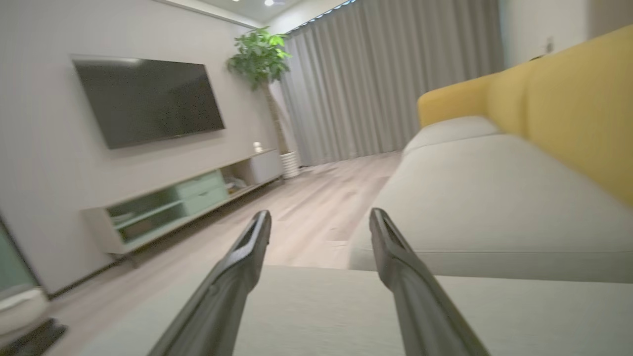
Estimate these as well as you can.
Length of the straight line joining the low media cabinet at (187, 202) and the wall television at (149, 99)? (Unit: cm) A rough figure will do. 97 cm
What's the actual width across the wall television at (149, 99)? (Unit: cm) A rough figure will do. 73 cm
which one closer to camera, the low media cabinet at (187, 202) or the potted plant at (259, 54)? The low media cabinet
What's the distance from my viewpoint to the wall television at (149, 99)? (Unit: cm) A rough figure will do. 209 cm
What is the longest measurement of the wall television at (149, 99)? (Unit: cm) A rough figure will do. 114 cm
